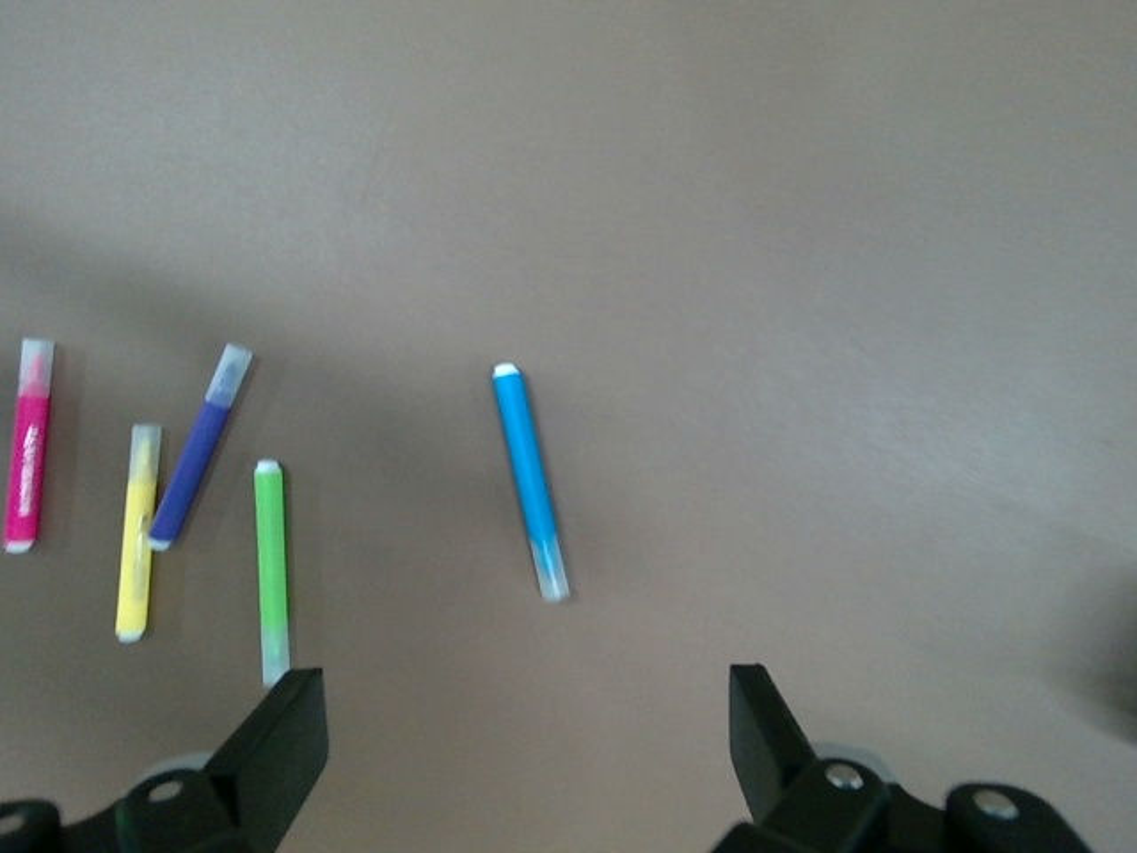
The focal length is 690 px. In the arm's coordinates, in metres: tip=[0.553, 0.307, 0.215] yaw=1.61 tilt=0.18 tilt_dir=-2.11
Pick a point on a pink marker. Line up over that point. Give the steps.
Pink marker: at (32, 400)
Going straight down, the gripper lands at: (609, 527)
Error right in the picture ≈ -0.353 m
Error up in the picture ≈ 0.078 m
Picture right, in the arm's axes = (cos(yaw), sin(yaw)) = (cos(1.61), sin(1.61)) = (-0.039, 0.999)
Picture up, in the arm's axes = (-sin(yaw), cos(yaw)) = (-0.999, -0.039)
Move = error right × picture right + error up × picture up = -0.353 × (-0.039, 0.999) + 0.078 × (-0.999, -0.039) = (-0.064, -0.356) m
Target = tip + move = (0.553, 0.307) + (-0.064, -0.356) = (0.489, -0.049) m
Distance to move = √((-0.064)² + (-0.356)²) = 0.362 m
Lined up to begin with (within 0.02 m)? 0.362 ≥ 0.02, so no
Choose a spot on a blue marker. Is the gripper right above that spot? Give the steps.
Blue marker: at (507, 377)
Going straight down, the gripper lands at: (609, 527)
Error right in the picture ≈ -0.054 m
Error up in the picture ≈ 0.084 m
Picture right, in the arm's axes = (cos(yaw), sin(yaw)) = (cos(1.61), sin(1.61)) = (-0.039, 0.999)
Picture up, in the arm's axes = (-sin(yaw), cos(yaw)) = (-0.999, -0.039)
Move = error right × picture right + error up × picture up = -0.054 × (-0.039, 0.999) + 0.084 × (-0.999, -0.039) = (-0.082, -0.057) m
Target = tip + move = (0.553, 0.307) + (-0.082, -0.057) = (0.471, 0.250) m
Distance to move = √((-0.082)² + (-0.057)²) = 0.100 m
Lined up (within 0.02 m)? 0.100 ≥ 0.02, so no
